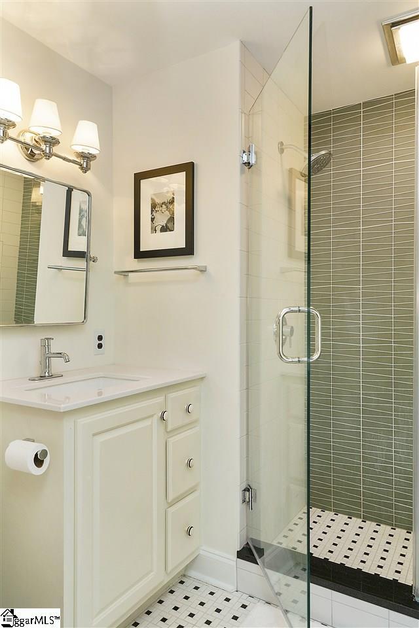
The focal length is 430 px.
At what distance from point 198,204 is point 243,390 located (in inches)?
36.3

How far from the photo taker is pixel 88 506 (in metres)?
1.46

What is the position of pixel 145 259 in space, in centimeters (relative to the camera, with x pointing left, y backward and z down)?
(34, -228, -29)

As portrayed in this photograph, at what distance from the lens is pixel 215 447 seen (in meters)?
2.04

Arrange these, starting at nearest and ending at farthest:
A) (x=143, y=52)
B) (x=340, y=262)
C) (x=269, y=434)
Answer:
(x=269, y=434) → (x=143, y=52) → (x=340, y=262)

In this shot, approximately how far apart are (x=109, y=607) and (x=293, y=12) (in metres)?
2.40

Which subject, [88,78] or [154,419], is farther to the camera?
[88,78]

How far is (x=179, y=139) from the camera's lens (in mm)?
2154

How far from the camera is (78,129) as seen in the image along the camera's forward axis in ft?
6.60

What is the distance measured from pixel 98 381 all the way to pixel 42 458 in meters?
0.67

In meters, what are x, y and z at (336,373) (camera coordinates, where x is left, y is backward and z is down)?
(-0.73, -2.47, 0.34)

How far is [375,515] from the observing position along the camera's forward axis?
2.37 meters

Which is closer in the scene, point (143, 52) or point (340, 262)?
point (143, 52)

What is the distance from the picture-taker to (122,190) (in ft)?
7.73

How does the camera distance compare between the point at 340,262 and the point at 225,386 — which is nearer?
the point at 225,386

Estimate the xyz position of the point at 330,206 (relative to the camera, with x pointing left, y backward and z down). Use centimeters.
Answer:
(-69, -245, -61)

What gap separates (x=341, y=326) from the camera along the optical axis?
2.45m

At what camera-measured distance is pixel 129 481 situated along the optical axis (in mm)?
1626

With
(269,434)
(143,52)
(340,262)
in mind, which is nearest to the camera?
(269,434)

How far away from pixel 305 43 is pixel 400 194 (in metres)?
1.22

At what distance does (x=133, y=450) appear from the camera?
165 centimetres

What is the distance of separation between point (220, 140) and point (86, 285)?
0.96 meters

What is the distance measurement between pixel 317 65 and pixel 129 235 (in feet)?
4.13
